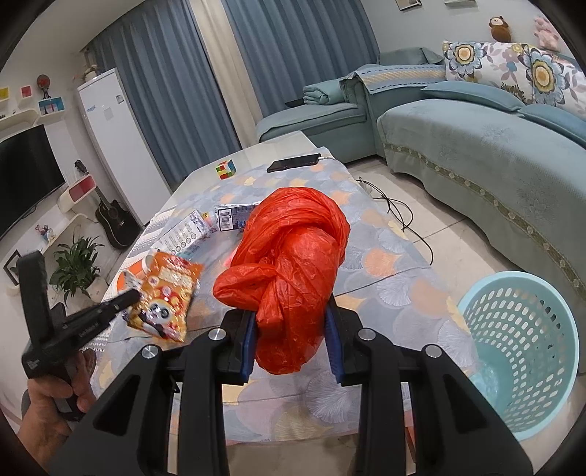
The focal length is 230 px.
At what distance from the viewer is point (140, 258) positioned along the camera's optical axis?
531mm

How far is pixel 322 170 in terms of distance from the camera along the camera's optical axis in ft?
1.861

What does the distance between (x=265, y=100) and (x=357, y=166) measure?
1.291 meters

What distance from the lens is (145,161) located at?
175.6cm

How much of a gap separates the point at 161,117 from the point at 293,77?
4.737 feet

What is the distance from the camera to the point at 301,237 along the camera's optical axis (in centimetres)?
10.9

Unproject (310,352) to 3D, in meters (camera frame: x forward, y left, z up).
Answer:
(0.102, -0.009, -0.057)

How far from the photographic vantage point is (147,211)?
74.65 inches

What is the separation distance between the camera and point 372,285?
0.819ft

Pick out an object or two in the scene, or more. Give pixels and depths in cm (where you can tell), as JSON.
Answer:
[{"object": "knotted red plastic bag", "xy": [289, 263], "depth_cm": 10.3}, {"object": "snack packet", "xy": [165, 293], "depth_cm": 23.6}, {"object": "light blue trash basket", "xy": [523, 344]}, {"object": "teal sofa", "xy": [476, 154], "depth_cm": 53.0}]

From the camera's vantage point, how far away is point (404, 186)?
3.611 ft

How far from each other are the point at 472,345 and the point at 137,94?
286.0 centimetres

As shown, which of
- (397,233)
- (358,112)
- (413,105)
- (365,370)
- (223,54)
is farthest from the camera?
(223,54)

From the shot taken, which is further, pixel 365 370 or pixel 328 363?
pixel 328 363

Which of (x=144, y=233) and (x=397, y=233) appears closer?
(x=397, y=233)

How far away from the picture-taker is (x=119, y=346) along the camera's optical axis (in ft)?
0.910

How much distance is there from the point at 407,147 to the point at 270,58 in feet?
5.785

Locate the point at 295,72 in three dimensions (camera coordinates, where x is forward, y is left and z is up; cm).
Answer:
(186.1, -2.7, 169.0)
